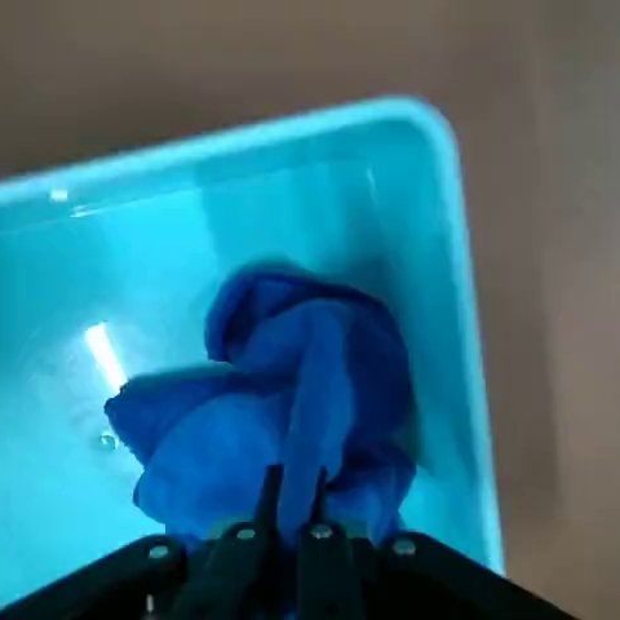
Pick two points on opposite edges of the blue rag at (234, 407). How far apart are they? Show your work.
Real size ≈ 13.6 cm
Edge pixels: (105, 410), (410, 403)
Size in pixels = sqrt((410 - 105)^2 + (410 - 403)^2) = 305 px
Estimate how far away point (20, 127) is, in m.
0.207
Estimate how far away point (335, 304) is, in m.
0.185
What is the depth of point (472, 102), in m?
0.210
